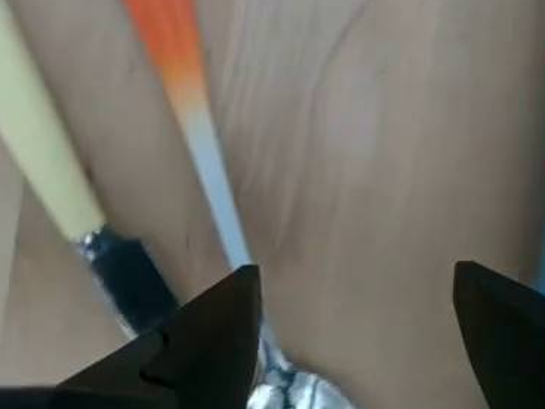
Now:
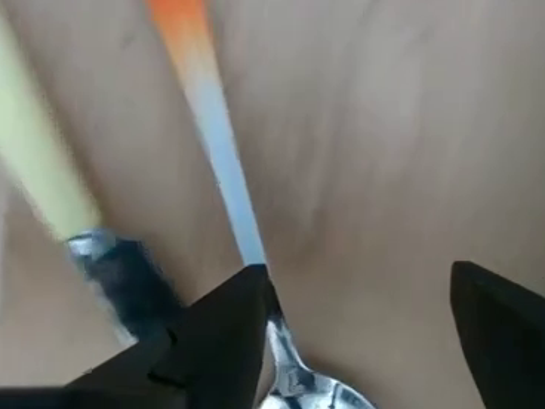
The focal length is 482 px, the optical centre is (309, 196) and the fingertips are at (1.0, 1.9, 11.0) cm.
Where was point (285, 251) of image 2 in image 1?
[266, 254]
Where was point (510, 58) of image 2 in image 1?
[447, 96]
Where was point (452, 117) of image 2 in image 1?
[402, 144]
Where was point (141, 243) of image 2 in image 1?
[141, 242]
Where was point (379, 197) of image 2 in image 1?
[345, 208]
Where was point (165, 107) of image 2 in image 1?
[161, 128]
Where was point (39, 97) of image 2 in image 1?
[55, 119]
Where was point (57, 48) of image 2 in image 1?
[66, 72]
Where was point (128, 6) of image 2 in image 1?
[130, 45]
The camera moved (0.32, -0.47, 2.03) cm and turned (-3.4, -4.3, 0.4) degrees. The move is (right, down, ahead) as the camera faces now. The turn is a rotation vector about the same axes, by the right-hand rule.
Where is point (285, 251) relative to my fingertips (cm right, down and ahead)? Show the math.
In image 1: (266, 254)
Lens distortion: small
With the camera's turn undone = (266, 254) rotated by (3.4, 4.3, -0.4) degrees = (303, 225)
Disparity in y = 225 − 251 = -26 px
Pixels from centre = 225 − 196 = 29 px
Depth = (focal length × move down − pixels from centre × move ahead) ÷ disparity = (482 × (-0.47) − 29 × 2.03) ÷ (-26) = (-226.54 − 58.87) ÷ (-26) = -285.41 ÷ (-26) = 11.0 cm
Right of the camera = (x − centre x) × depth ÷ focal length = (285 − 309) × 11.0 ÷ 482 = -0.5 cm
Down from the camera = (y − centre y) × depth ÷ focal length = (251 − 196) × 11.0 ÷ 482 = 1.3 cm
From the fingertips = (right, down, depth) − fingertips = (-0.5, 1.3, 11.0) − (1.0, 1.9, 11.0) = (-1.5, -0.6, 0.0) cm
Would closing now pinch that exact spot? yes
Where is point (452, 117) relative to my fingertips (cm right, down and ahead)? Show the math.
In image 1: (402, 144)
Lens distortion: small
With the camera's turn undone = (402, 144) rotated by (3.4, 4.3, -0.4) degrees = (441, 113)
Disparity in x = 441 − 452 = -11 px
Pixels from centre = 441 − 309 = 132 px
Depth = (focal length × move right − pixels from centre × move ahead) ÷ disparity = (482 × 0.32 − 132 × 2.03) ÷ (-11) = (154.24 − 267.96) ÷ (-11) = -113.72 ÷ (-11) = 10.3 cm
Right of the camera = (x − centre x) × depth ÷ focal length = (452 − 309) × 10.3 ÷ 482 = 3.1 cm
Down from the camera = (y − centre y) × depth ÷ focal length = (117 − 196) × 10.3 ÷ 482 = -1.7 cm
From the fingertips = (right, down, depth) − fingertips = (3.1, -1.7, 10.3) − (1.0, 1.9, 11.0) = (2.1, -3.6, -0.7) cm
Would closing now pinch that exact spot? no
